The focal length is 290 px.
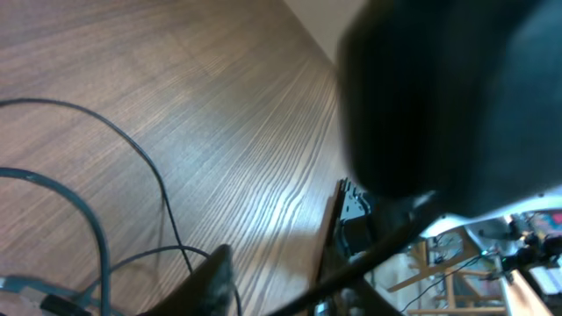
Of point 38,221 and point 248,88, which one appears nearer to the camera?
point 38,221

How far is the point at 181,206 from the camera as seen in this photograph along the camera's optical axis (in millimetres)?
360

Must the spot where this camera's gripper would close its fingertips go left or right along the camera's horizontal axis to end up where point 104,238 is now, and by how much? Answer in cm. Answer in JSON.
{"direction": "left", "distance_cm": 18.1}

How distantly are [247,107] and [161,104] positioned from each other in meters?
0.164

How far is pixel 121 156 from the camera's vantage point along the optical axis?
0.333 meters

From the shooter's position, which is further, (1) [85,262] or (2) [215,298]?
(1) [85,262]

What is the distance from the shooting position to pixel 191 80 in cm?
45.5

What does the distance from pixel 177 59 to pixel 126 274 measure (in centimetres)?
32.1

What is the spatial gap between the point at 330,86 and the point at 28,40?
2.136 ft

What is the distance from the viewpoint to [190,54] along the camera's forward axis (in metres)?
0.473

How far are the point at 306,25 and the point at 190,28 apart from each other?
44.1 cm

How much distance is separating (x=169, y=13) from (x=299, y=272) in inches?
18.90

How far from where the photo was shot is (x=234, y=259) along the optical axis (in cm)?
38.4

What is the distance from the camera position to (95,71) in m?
0.350

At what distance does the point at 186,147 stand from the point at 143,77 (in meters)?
0.113

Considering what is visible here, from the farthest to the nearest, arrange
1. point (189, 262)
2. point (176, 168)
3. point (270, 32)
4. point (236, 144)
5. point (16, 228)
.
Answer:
point (270, 32) → point (236, 144) → point (176, 168) → point (189, 262) → point (16, 228)

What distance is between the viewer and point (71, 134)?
1.002ft

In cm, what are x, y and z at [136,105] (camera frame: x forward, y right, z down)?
(37.2, -19.0, -7.0)

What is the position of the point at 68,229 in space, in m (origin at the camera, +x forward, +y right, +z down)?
(0.272, -0.206, 0.068)

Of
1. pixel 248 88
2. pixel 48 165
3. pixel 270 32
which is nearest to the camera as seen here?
pixel 48 165

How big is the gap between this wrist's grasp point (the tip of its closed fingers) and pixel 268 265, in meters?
0.346

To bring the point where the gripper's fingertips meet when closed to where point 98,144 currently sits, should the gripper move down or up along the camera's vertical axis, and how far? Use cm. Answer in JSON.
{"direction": "up", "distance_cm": 5.0}

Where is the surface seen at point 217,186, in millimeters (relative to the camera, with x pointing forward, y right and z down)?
(410, -93, 40)

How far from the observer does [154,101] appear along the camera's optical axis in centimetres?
39.2

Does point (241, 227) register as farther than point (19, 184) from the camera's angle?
Yes

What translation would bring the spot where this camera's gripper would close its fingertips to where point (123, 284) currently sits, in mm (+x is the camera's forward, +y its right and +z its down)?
(190, -159, 94)

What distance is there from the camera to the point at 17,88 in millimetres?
287
